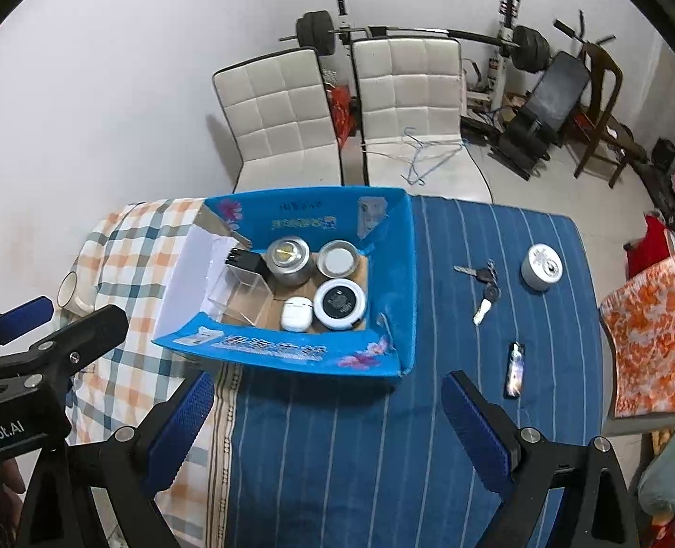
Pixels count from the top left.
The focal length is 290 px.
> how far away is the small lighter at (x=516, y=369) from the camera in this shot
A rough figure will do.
About 34 cm
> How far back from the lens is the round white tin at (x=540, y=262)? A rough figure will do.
About 38 cm
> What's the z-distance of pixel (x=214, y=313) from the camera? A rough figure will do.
About 44 cm
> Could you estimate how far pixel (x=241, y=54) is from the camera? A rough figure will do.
About 114 cm
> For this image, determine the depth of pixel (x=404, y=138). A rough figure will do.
About 103 cm
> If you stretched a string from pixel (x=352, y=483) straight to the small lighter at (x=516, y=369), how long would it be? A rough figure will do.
About 28 cm
